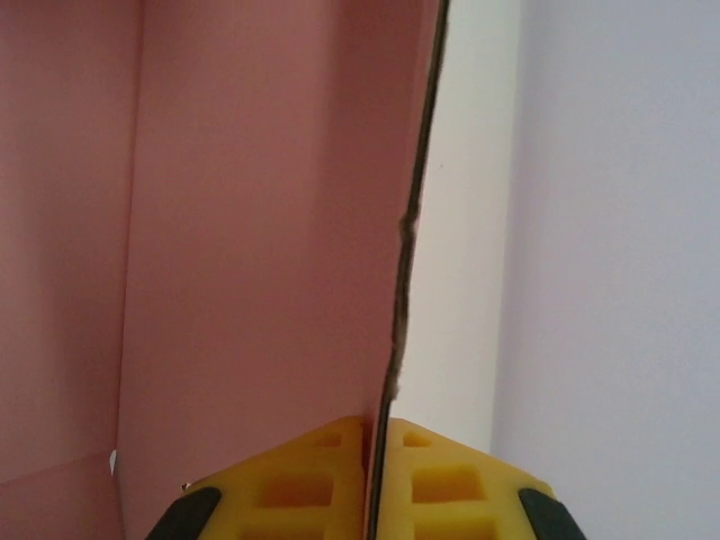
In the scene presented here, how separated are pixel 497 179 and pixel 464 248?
96mm

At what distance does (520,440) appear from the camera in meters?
0.56

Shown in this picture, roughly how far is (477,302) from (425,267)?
0.414 feet

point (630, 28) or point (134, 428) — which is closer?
point (134, 428)

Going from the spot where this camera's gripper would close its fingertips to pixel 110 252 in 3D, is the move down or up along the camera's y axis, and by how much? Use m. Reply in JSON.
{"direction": "up", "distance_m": 0.041}

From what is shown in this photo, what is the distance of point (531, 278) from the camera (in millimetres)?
507

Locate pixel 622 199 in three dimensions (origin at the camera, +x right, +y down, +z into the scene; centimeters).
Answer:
(25.9, -7.0, 43.3)

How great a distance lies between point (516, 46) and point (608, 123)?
0.12 meters

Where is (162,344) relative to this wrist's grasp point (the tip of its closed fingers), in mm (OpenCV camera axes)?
(-68, -10, 54)

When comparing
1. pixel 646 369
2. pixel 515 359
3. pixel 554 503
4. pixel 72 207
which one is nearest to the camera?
pixel 554 503

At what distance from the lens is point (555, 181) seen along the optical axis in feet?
1.54

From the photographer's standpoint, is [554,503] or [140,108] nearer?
[554,503]

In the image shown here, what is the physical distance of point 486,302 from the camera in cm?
43.7

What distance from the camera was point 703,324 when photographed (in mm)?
413

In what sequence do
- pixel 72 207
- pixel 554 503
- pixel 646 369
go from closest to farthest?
pixel 554 503 < pixel 72 207 < pixel 646 369

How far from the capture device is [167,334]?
147 mm

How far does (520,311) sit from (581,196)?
148mm

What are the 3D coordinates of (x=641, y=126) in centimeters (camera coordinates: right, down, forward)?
(26.4, -13.5, 41.1)

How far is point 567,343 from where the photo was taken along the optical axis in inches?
19.53

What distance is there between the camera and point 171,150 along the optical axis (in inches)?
5.68

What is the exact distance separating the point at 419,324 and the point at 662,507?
0.39 m

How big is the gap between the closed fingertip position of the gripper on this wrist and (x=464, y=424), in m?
0.37

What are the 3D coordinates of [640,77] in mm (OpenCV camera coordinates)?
(258, -179, 403)

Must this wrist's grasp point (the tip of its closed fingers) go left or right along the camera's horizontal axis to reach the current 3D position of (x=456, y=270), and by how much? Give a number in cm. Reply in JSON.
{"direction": "right", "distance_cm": 7.5}

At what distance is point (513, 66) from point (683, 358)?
32.9 cm

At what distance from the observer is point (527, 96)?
466 mm

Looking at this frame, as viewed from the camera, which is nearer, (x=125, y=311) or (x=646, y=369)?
(x=125, y=311)
